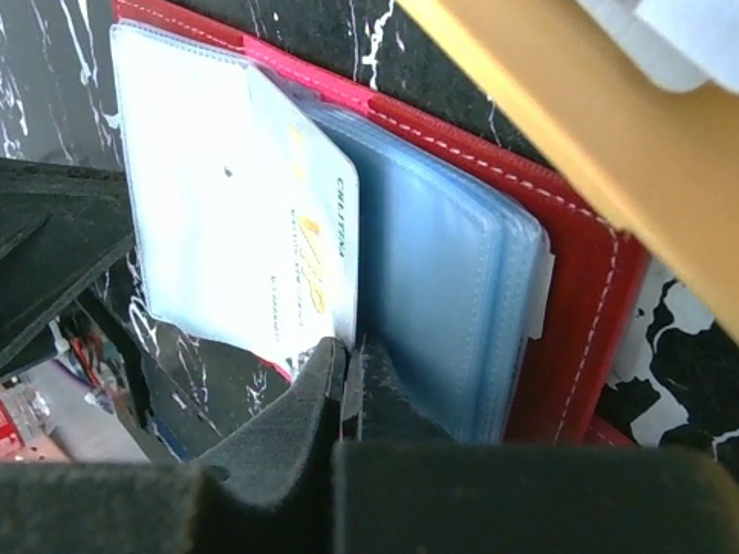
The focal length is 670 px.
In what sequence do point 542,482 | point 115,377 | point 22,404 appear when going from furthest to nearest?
point 22,404
point 115,377
point 542,482

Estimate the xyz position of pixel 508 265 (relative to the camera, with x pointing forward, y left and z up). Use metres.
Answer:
(0.105, -0.022, 0.002)

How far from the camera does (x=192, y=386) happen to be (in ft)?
0.967

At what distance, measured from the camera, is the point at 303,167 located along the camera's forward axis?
0.441 feet

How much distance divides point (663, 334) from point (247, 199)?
0.338 ft

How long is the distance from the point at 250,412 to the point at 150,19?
14.3 centimetres

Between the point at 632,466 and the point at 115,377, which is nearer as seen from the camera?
the point at 632,466

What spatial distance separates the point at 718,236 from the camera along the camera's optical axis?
46mm

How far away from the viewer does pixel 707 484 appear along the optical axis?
1.27 inches

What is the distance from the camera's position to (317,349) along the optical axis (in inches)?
5.15

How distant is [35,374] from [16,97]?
1.467 ft

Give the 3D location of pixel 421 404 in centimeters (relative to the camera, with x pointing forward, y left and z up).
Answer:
(13.6, -1.1, -2.6)

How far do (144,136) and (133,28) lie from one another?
2.8cm

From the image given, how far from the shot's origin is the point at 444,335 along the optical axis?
12.2 cm

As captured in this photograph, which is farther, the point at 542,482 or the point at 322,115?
the point at 322,115

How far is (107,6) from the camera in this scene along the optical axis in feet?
0.657

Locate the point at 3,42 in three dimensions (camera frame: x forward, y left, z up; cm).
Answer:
(29.5, 16.2, 10.4)

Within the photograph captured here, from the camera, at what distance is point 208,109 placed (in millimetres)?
160

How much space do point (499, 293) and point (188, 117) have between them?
9.6cm

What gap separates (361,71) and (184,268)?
0.307ft

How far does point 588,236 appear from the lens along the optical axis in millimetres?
100

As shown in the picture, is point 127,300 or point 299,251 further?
point 127,300

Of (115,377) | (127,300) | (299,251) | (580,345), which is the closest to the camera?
(580,345)
